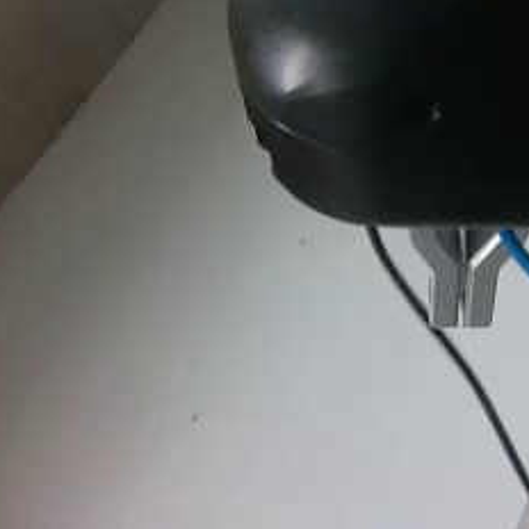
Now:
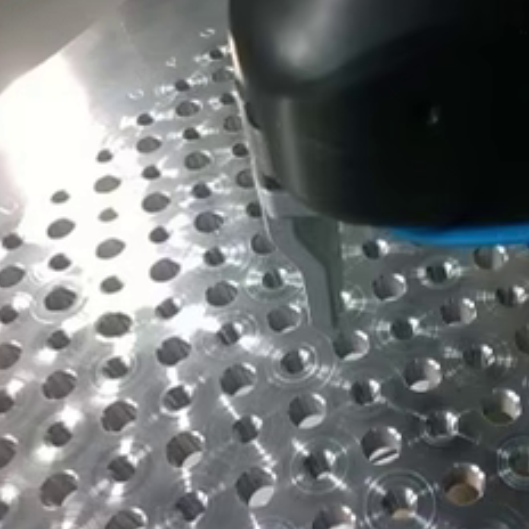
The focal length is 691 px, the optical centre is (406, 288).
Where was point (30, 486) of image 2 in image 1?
out of view
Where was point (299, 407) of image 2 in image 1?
out of view
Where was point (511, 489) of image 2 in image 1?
out of view
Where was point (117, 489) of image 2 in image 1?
out of view
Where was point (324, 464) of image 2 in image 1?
out of view
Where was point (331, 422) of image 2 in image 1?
out of view
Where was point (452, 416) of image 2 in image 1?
out of view
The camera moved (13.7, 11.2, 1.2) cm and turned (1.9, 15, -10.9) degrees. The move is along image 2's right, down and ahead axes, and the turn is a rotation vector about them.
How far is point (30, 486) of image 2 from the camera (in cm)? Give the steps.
Same point in image 1: out of view, so can't triangulate
Depth ≈ 15.7 cm
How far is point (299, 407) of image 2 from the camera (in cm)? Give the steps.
Same point in image 1: out of view, so can't triangulate
Depth ≈ 16.5 cm
